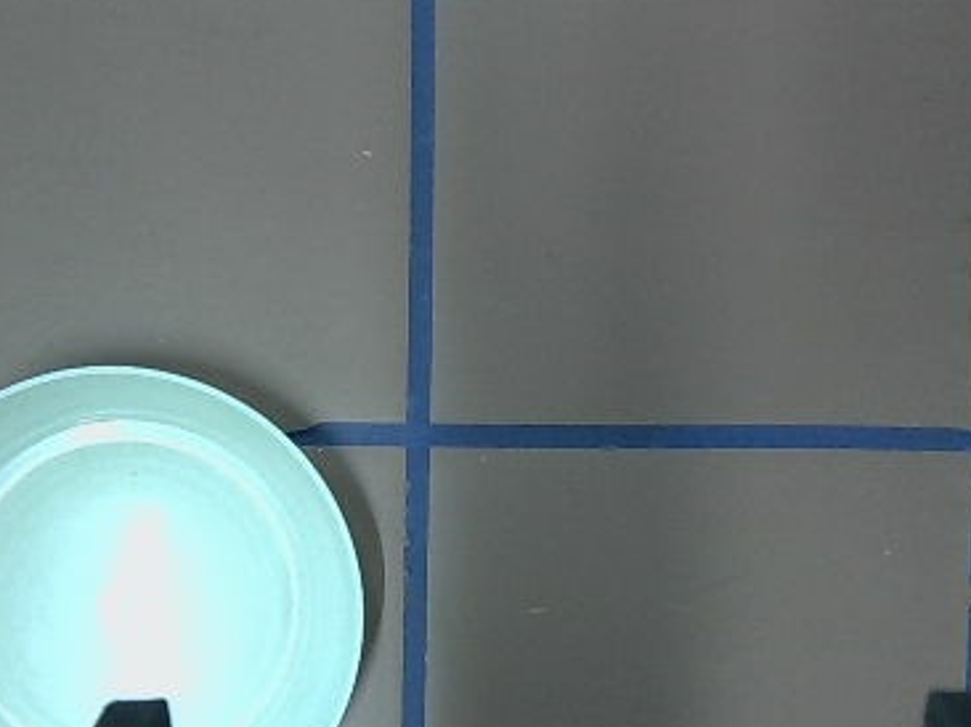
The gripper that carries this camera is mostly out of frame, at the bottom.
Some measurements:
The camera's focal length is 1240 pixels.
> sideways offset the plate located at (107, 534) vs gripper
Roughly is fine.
0.16 m to the left.
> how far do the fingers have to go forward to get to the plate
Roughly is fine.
The plate is 0.34 m ahead.
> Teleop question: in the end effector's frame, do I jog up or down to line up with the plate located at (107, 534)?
The gripper should go down.
